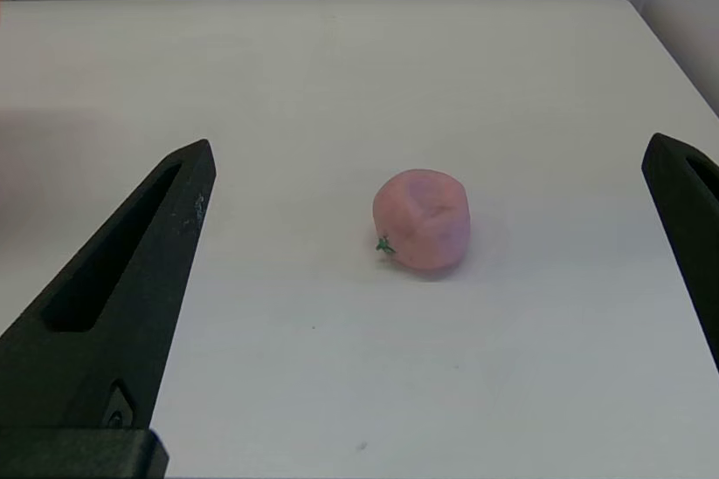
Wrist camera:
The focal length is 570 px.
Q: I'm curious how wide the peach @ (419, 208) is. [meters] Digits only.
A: 0.064
